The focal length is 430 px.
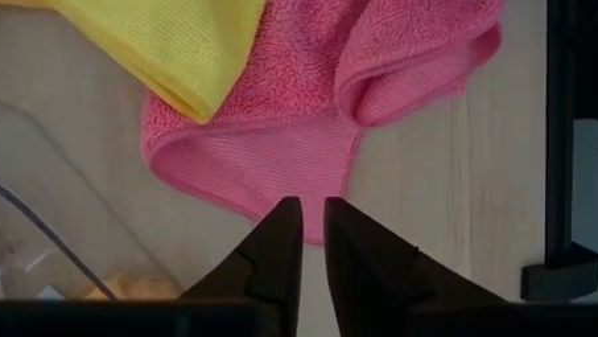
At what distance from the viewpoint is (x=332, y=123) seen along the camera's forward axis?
0.231m

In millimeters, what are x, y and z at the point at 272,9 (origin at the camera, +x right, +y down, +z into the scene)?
(-13, -77, 205)

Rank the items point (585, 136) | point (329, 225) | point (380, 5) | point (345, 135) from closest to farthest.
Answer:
point (329, 225) → point (380, 5) → point (345, 135) → point (585, 136)

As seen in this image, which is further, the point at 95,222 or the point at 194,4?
the point at 95,222

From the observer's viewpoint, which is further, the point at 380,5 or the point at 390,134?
the point at 390,134

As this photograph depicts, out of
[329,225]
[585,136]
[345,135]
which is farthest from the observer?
[585,136]

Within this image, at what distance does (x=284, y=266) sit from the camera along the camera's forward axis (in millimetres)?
70

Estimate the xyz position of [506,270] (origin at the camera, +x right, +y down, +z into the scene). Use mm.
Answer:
(141, 69, 300)

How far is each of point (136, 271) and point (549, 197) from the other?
0.880 feet

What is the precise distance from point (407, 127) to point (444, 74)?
0.157ft

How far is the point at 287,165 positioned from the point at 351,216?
0.140m

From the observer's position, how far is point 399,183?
0.263m

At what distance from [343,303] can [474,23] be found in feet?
0.541

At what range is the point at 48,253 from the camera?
0.716 feet

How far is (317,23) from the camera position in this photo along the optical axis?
0.212 m

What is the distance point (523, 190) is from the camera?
289mm

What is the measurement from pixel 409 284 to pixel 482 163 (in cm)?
23.4

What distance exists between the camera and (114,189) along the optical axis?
0.722 feet

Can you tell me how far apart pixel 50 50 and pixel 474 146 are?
24.5 centimetres

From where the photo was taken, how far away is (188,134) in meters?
0.193

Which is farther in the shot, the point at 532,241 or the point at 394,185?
the point at 532,241

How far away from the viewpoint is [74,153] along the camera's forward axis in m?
0.211

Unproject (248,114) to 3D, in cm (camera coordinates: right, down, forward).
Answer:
(-2.5, -2.7, 21.2)
